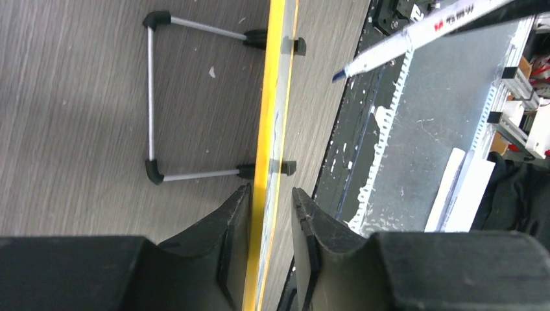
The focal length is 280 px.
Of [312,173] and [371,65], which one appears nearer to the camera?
[371,65]

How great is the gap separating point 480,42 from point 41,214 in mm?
786

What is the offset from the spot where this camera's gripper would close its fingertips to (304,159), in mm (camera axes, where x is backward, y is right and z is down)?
(-235, 43, -14)

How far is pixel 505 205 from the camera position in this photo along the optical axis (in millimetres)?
921

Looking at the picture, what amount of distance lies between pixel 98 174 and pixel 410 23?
478 mm

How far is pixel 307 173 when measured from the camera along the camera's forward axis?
1.289 ft

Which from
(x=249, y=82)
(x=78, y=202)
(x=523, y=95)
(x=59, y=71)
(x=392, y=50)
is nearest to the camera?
(x=392, y=50)

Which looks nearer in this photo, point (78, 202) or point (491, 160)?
point (78, 202)

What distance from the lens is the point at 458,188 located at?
63.3cm

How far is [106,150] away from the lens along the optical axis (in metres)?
0.251

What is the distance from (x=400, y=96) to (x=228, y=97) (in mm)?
315

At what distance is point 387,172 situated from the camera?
19.52 inches

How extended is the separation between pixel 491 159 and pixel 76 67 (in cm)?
94.4

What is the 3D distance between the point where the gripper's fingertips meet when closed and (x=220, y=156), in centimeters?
17.6

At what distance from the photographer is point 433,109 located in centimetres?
54.1

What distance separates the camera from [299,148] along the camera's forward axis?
37.6cm

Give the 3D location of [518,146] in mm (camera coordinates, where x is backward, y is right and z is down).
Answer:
(-810, 713, -31)

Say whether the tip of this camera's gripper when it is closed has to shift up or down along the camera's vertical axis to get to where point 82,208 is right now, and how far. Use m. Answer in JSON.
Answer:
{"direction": "down", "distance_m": 0.028}

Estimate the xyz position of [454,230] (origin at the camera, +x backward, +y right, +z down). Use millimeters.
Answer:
(-635, 411, 167)

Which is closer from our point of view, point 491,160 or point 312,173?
point 312,173

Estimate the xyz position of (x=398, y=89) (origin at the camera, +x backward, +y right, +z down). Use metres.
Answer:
(-0.467, 0.207, -0.113)

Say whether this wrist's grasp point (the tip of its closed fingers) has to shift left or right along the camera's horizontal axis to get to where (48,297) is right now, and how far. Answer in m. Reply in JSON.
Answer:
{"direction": "left", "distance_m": 0.022}

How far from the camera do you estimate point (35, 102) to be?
21.7 cm

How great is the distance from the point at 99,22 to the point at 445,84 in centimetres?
58.0

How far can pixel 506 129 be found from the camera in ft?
2.341

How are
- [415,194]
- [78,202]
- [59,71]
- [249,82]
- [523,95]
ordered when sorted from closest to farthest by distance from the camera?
[59,71]
[78,202]
[249,82]
[415,194]
[523,95]

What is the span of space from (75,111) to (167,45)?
0.098m
